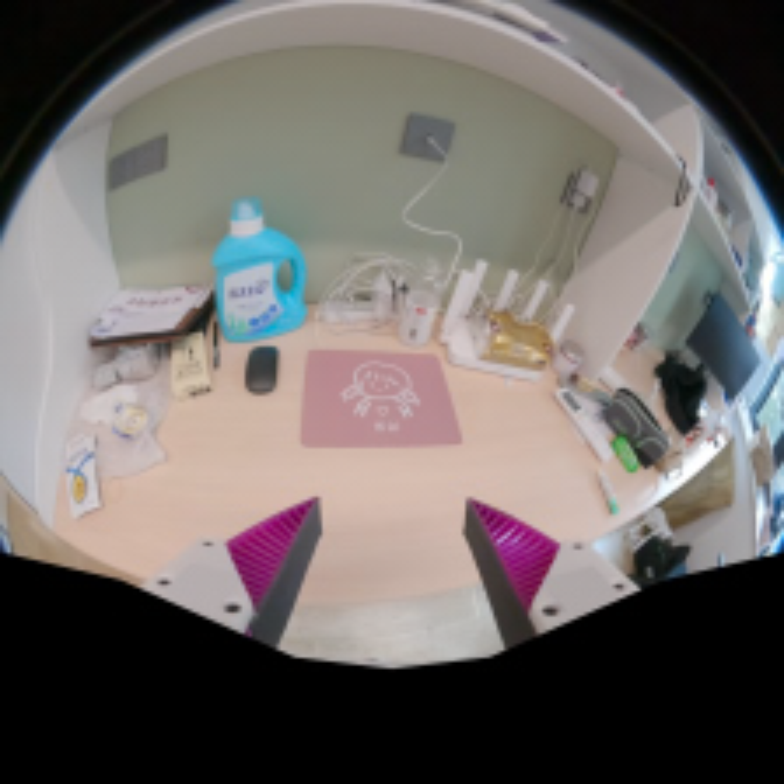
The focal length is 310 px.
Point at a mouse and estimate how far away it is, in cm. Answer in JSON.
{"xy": [260, 369], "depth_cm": 48.7}
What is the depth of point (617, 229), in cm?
47.8
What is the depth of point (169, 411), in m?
0.42
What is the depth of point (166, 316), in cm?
46.0
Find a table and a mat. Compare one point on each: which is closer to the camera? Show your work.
Table: at (211, 491), depth ≈ 36.1 cm
Mat: at (379, 397), depth ≈ 52.8 cm
Compare the depths: 36.1 < 52.8
Closer: table
